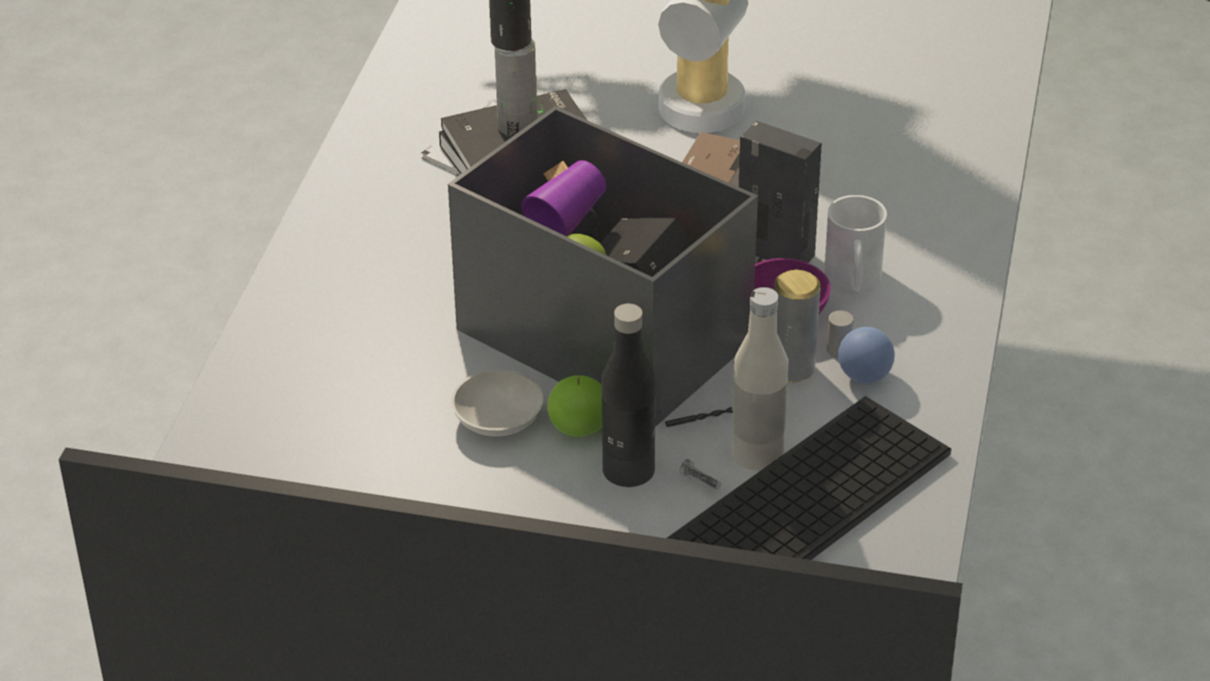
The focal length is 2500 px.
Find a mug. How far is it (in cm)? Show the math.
Location: (855, 244)
Edges: (852, 294), (858, 195)
Size in the image = sqrt((858 - 852)**2 + (294 - 195)**2) = 99 px
Actual size ~ 12.8 cm
Depth = focal length * actual size / size in the image = 2500 * 12.8 / 99 = 323.2 cm
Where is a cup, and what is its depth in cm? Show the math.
Location: (565, 198)
Edges: (540, 224), (589, 163)
Size in the image = sqrt((589 - 540)**2 + (224 - 163)**2) = 78 px
Actual size ~ 9.2 cm
Depth = focal length * actual size / size in the image = 2500 * 9.2 / 78 = 294.9 cm
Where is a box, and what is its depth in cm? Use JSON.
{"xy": [782, 189], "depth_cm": 305.9}
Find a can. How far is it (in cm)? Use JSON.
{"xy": [516, 89], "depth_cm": 320.9}
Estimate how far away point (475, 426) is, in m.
2.862
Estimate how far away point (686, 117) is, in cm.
333.9
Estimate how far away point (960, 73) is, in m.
3.462
